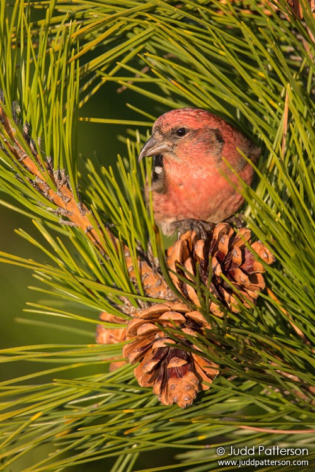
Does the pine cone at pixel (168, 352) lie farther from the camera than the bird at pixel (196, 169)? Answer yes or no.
no

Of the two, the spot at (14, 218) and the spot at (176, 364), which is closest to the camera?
spot at (176, 364)

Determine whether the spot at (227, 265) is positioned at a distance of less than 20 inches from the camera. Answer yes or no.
yes

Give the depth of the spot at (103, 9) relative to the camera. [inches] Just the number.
13.6

